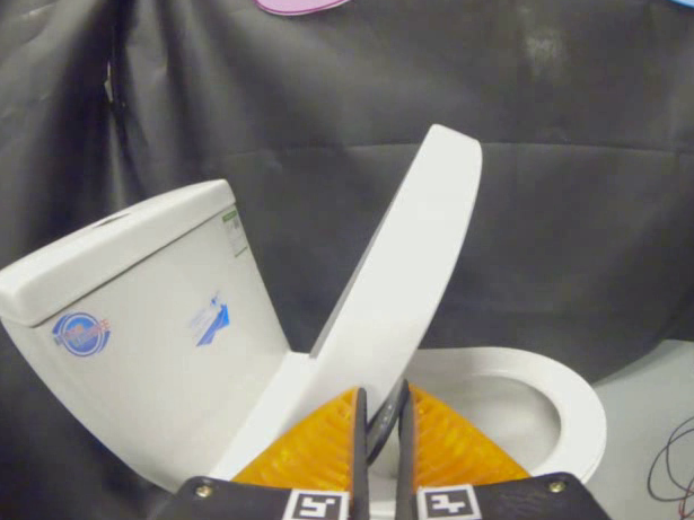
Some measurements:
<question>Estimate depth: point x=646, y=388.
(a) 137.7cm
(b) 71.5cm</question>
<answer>(b) 71.5cm</answer>
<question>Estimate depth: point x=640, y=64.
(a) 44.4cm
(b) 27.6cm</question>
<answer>(a) 44.4cm</answer>
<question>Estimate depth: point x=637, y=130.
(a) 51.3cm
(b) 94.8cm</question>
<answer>(a) 51.3cm</answer>
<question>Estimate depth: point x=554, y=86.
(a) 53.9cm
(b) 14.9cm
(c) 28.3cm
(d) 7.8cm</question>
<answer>(a) 53.9cm</answer>
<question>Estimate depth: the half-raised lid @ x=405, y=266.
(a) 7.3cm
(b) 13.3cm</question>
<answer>(b) 13.3cm</answer>
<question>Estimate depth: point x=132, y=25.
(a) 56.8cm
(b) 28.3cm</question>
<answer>(a) 56.8cm</answer>
